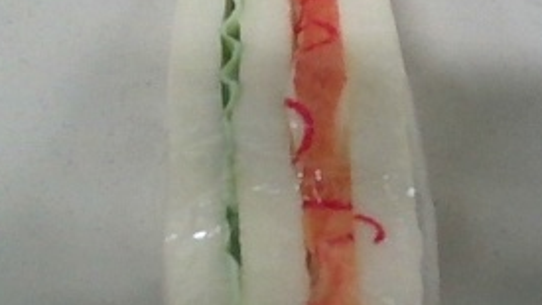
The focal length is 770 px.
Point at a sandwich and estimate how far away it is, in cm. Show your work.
Pixel: (298, 241)
Opposite edges: (164, 247), (436, 247)
Size in pixels = 436 − 164 = 272 px
Actual size ≈ 5.3 cm
Depth = focal length × actual size ÷ size in pixels = 770 × 5.3 ÷ 272 = 15.0 cm
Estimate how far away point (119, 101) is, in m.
0.20
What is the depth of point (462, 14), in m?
0.20
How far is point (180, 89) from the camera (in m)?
0.17
